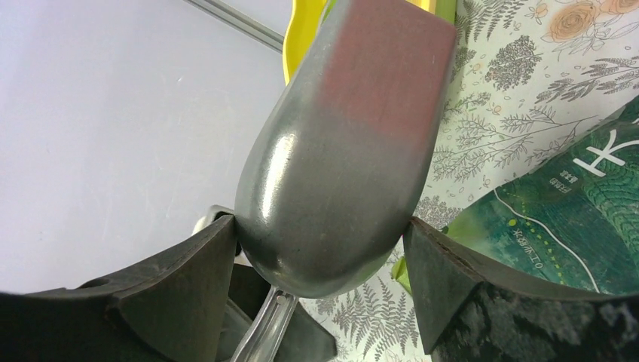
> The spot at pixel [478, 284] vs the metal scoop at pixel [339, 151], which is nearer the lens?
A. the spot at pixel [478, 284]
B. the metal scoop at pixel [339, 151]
A
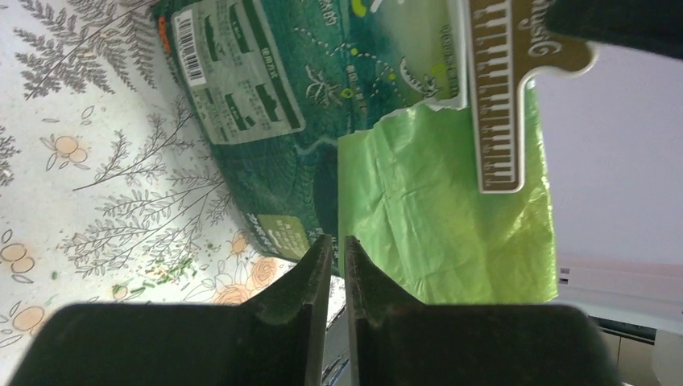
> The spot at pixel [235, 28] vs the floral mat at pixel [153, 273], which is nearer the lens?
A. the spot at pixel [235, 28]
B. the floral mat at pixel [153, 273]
A
